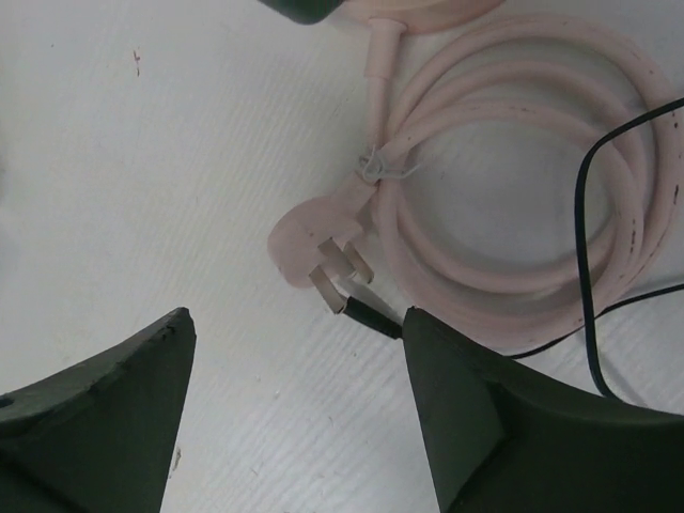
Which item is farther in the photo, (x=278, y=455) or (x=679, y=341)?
(x=278, y=455)

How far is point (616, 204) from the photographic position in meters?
0.151

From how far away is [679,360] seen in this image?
6.54 inches

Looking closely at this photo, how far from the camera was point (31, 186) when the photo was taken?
0.824 ft

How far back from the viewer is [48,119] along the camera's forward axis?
0.779 ft

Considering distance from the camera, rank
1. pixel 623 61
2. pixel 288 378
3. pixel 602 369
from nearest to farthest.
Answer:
1. pixel 623 61
2. pixel 602 369
3. pixel 288 378

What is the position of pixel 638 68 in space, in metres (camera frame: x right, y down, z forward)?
(0.089, -0.056, 0.145)

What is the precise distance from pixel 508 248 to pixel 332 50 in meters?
0.100

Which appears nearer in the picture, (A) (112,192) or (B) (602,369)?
(B) (602,369)

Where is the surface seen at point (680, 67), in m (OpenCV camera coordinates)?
(0.101, -0.057, 0.146)

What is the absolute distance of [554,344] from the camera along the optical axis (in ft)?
0.578

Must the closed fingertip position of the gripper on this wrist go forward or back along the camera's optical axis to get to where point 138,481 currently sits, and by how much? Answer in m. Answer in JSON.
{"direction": "back", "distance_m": 0.055}

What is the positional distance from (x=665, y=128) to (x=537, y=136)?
35mm

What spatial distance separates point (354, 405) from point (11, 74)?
0.257 m

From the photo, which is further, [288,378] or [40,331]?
[40,331]

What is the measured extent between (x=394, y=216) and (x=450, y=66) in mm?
54

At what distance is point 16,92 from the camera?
0.793 feet

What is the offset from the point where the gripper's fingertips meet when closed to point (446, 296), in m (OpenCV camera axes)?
(0.053, -0.003, 0.028)

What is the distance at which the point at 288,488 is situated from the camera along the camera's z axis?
23.1cm

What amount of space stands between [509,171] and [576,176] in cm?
2.1

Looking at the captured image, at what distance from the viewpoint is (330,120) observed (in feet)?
0.602

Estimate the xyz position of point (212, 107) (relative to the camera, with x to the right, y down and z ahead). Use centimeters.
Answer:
(-5.9, -6.7, 20.2)

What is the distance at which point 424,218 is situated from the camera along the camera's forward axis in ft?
0.572

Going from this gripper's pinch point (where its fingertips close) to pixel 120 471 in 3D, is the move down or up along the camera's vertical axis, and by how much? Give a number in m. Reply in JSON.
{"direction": "down", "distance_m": 0.024}

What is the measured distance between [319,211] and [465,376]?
0.243ft

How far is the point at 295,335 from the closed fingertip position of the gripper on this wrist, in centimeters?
6.7

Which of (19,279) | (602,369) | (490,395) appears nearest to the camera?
(490,395)
